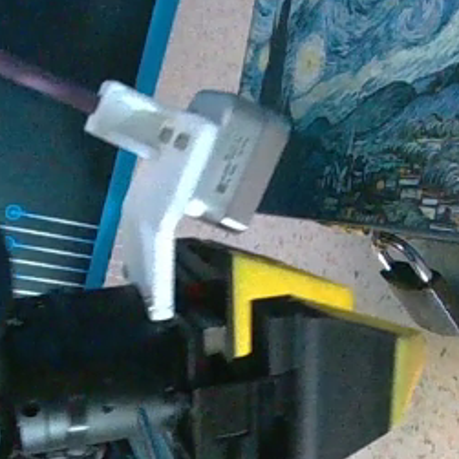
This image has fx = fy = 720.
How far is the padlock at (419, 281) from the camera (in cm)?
28.5
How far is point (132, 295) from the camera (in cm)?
25.4
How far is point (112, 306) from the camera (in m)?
0.250
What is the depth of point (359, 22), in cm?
24.8
